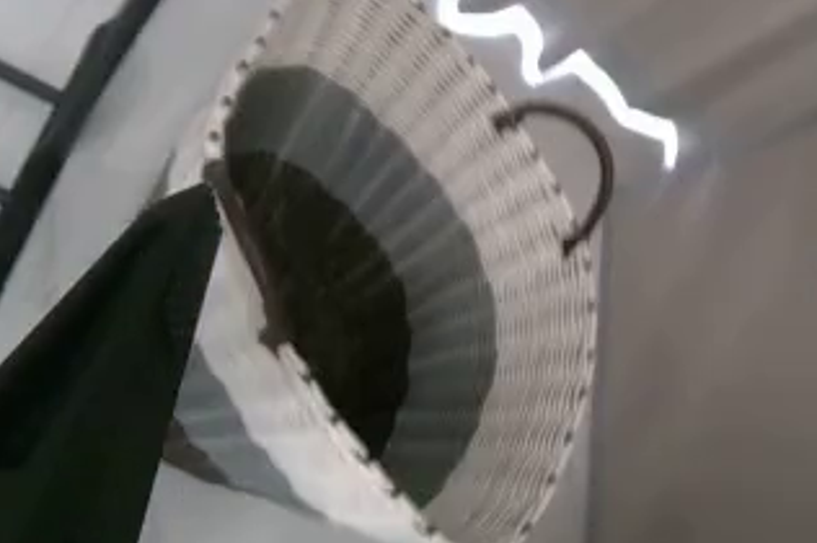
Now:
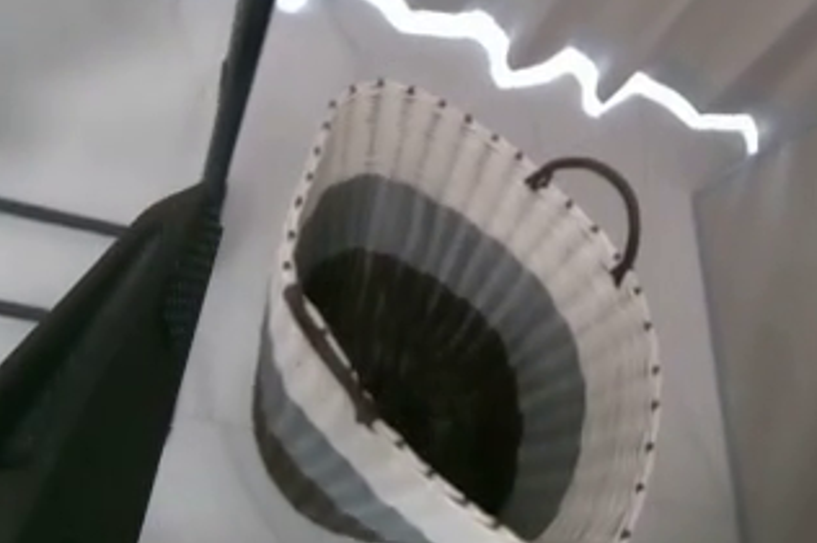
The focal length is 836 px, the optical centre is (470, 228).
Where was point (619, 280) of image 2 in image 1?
[568, 250]
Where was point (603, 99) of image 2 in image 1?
[543, 69]
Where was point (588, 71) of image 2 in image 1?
[533, 36]
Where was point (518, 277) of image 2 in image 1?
[446, 224]
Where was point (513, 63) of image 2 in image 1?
[464, 5]
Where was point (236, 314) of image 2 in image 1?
[103, 192]
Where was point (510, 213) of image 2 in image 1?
[460, 150]
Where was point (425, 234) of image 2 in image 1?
[352, 152]
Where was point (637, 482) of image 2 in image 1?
[549, 473]
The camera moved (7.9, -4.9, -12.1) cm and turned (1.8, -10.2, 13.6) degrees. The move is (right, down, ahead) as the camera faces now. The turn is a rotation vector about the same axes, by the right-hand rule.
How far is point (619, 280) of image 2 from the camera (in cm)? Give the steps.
Same point in image 1: (568, 250)
Lens distortion: small
Without the rotation = (568, 250) rotated by (-1.8, 10.2, -13.6) degrees = (728, 235)
Shift in x = 728 - 619 = 109 px
Pixels from centre = 728 - 470 = 258 px
Depth = (focal length · move right - pixels from centre · move ahead) / shift = (836 · 7.9 - 258 · (-12.1)) / 109 = (6604.4 - (-3121.8)) / 109 = 9726.2 / 109 = 89.2 cm
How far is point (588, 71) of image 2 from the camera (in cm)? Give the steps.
Same point in image 1: (533, 36)
Lens distortion: small
Without the rotation = (533, 36) rotated by (-1.8, 10.2, -13.6) degrees = (639, 32)
Shift in x = 639 - 588 = 51 px
Pixels from centre = 639 - 470 = 169 px
Depth = (focal length · move right - pixels from centre · move ahead) / shift = (836 · 7.9 - 169 · (-12.1)) / 51 = (6604.4 - (-2044.9)) / 51 = 8649.3 / 51 = 169.6 cm
